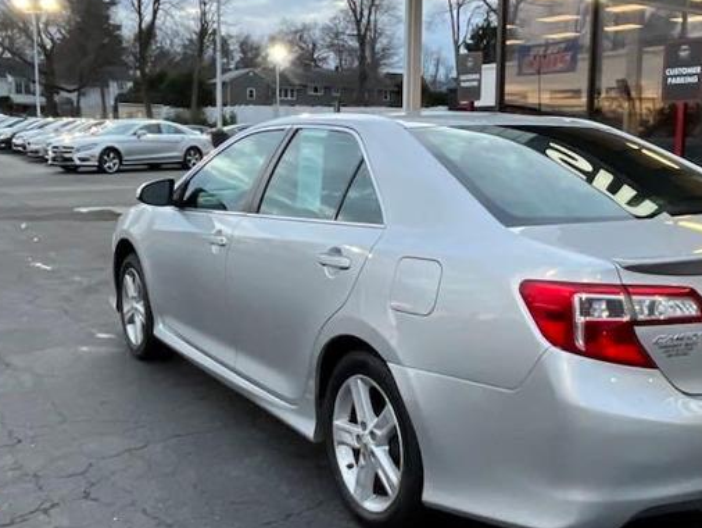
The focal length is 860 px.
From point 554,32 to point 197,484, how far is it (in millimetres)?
9841

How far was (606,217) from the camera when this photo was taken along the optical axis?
119 inches

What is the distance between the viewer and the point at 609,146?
385cm

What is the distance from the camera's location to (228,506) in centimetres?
360

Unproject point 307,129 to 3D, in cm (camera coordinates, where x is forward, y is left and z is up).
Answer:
(417, 20, 64)

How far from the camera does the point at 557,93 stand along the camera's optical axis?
39.3ft

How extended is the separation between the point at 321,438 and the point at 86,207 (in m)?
13.3

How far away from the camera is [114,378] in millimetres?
5402

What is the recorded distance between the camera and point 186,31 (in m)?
74.9

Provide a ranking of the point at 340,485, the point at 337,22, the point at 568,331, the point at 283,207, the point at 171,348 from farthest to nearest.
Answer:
the point at 337,22, the point at 171,348, the point at 283,207, the point at 340,485, the point at 568,331

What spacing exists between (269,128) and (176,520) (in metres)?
2.06

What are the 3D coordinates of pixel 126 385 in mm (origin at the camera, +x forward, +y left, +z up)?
(5259, 1327, -725)

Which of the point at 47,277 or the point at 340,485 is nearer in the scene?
the point at 340,485

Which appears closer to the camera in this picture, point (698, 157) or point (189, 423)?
point (189, 423)

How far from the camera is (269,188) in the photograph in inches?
167

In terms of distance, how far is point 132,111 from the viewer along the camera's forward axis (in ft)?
260

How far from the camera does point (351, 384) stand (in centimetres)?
335

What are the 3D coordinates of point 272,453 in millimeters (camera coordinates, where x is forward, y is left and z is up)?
(4148, 370, -905)

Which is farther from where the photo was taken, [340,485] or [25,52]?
[25,52]

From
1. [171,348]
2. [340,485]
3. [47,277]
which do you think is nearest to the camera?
[340,485]

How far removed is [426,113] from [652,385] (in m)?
2.01

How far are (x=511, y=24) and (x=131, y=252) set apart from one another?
28.3ft

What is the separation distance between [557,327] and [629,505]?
560 mm
